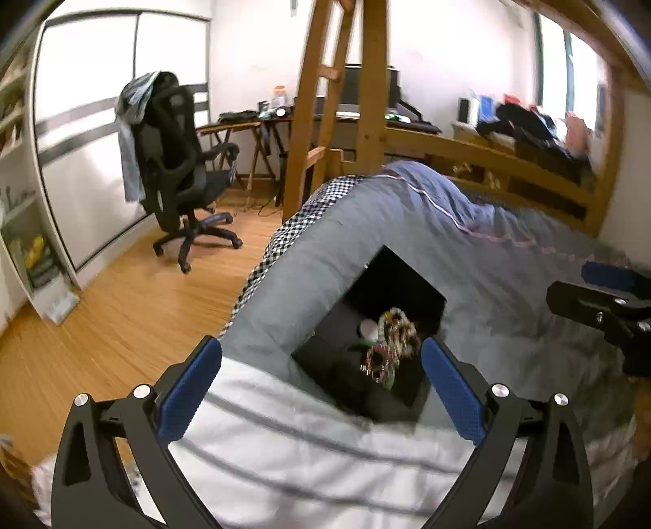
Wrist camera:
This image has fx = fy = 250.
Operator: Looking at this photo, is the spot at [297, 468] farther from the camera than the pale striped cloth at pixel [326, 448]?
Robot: No
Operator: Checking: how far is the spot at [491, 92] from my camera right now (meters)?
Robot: 1.248 m
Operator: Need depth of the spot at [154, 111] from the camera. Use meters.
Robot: 0.770 m
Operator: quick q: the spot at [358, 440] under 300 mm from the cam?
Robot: Yes
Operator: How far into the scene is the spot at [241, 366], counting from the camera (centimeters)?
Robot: 22.4 cm
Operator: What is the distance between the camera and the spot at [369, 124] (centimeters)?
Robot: 74.7 cm
